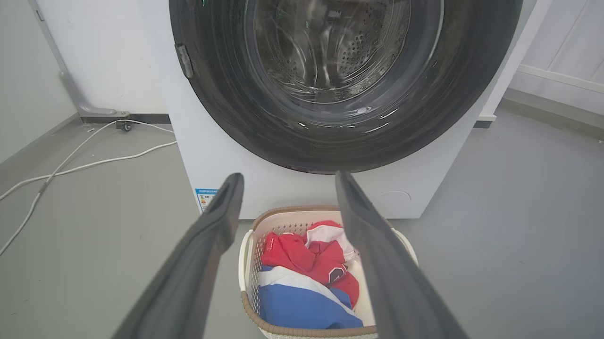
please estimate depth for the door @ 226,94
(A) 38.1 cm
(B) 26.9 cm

(A) 38.1 cm

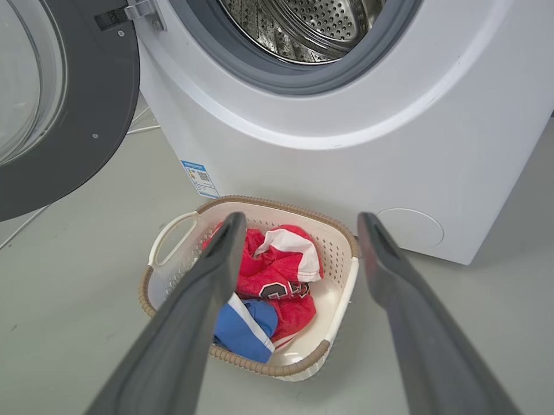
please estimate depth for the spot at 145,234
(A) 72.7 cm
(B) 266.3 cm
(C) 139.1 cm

(A) 72.7 cm

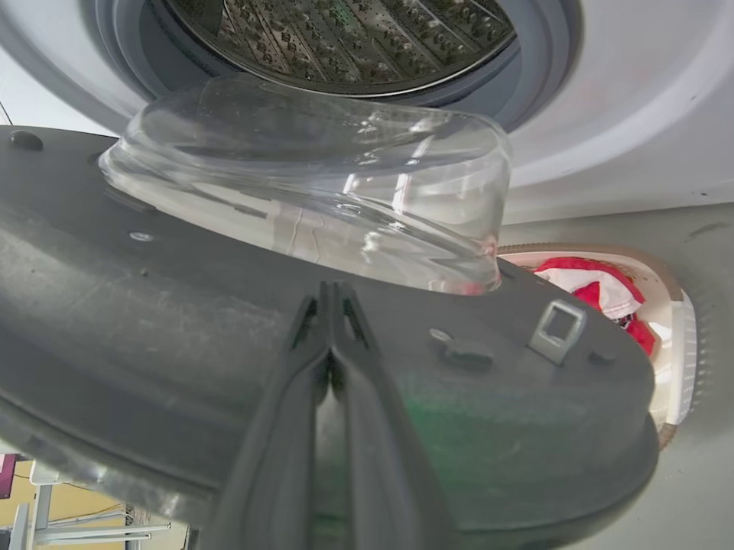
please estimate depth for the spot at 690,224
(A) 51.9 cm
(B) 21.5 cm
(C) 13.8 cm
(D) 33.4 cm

(A) 51.9 cm

